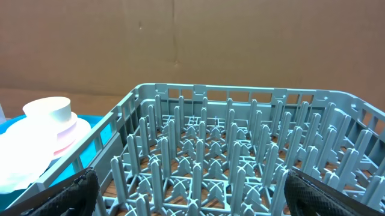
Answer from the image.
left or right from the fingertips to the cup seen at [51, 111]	left
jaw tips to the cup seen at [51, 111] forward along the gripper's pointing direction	247 mm
